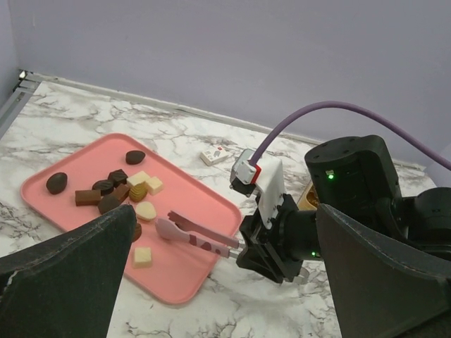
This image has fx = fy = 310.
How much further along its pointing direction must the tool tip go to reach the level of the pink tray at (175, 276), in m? 0.090
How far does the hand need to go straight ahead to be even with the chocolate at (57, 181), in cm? 20.7
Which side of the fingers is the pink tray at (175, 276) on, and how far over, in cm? left by 8.6
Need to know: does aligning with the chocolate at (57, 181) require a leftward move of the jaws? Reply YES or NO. YES.
